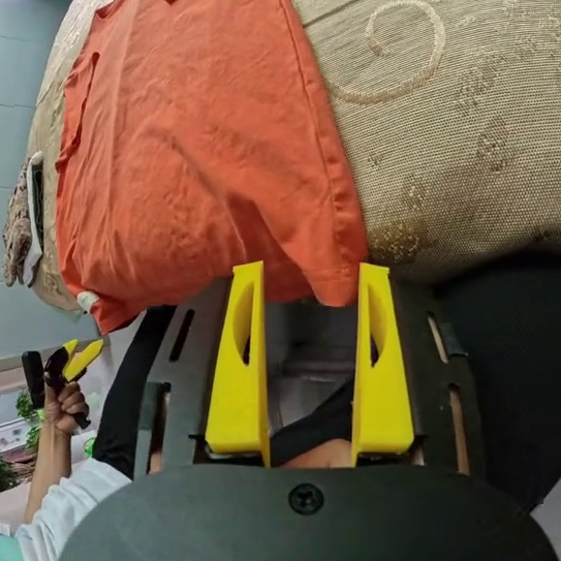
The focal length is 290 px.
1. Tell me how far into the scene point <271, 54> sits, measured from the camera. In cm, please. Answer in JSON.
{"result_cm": 22.4}
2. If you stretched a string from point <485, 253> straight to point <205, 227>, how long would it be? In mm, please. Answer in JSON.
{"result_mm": 251}
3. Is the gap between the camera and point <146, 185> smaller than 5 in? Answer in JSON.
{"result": false}
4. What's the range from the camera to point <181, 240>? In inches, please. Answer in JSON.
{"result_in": 12.2}
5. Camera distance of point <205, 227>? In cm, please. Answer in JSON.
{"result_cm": 28.5}
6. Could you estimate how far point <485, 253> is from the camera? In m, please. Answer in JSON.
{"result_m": 0.169}
